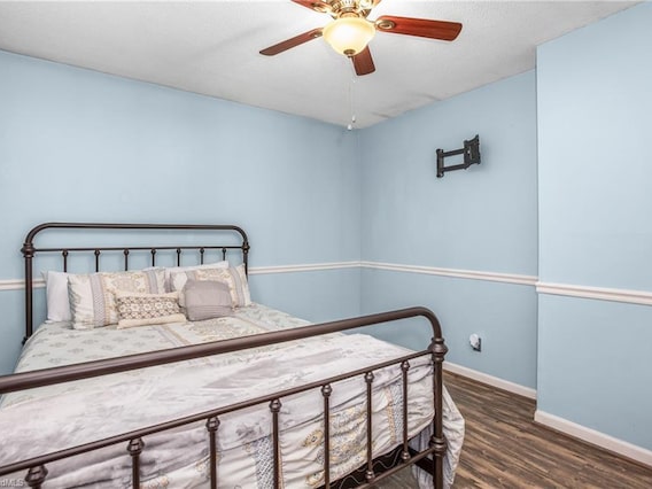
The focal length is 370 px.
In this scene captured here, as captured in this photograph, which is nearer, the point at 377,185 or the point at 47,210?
the point at 47,210

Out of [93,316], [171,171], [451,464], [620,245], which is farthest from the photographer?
[171,171]

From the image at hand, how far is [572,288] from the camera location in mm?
2218

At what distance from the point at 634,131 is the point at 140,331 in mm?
3110

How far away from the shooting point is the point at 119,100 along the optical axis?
118 inches

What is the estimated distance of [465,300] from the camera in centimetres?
321

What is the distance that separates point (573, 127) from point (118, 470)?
2746 millimetres

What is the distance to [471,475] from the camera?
73.4 inches

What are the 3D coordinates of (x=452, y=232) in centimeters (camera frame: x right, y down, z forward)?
(117, -11, 331)

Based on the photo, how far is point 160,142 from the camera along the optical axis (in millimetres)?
3162

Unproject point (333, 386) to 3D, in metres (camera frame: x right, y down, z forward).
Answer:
(0.03, 0.54, 1.38)

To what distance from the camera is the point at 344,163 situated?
4.29 m

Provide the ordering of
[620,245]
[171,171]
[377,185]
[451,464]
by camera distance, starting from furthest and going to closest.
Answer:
[377,185], [171,171], [620,245], [451,464]

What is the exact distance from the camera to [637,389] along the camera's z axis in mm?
1936

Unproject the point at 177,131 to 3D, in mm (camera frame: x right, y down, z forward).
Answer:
(-1290, -984, 3241)

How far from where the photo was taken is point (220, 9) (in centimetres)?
206

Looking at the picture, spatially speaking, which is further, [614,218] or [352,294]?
[352,294]

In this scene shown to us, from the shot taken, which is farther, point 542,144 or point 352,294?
point 352,294

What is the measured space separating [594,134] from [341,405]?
2.12m

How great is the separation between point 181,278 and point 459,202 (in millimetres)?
2433

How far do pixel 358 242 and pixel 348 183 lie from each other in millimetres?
725

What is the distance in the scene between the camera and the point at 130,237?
306 centimetres

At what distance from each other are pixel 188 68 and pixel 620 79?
2846 mm
